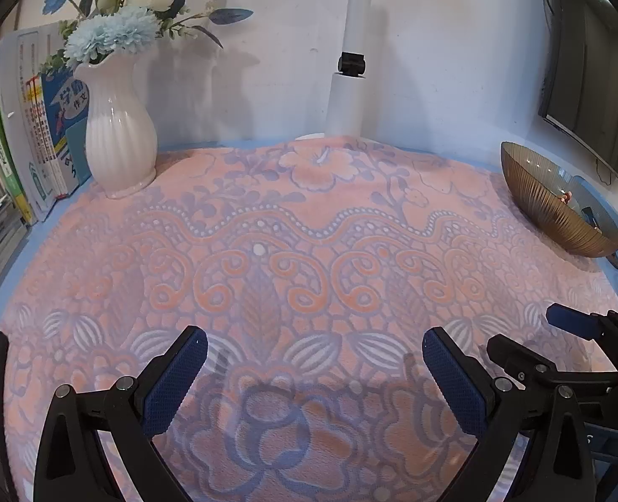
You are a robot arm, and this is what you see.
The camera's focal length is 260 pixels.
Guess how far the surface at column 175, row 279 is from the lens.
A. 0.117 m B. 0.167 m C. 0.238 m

B.

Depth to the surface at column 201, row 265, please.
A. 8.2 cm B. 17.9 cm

B.

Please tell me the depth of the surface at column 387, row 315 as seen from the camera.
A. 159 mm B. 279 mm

A.

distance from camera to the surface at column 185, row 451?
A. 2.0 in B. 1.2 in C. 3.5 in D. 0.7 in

C.

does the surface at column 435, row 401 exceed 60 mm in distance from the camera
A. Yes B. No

A.

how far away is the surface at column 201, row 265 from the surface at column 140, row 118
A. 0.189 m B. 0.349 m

A.

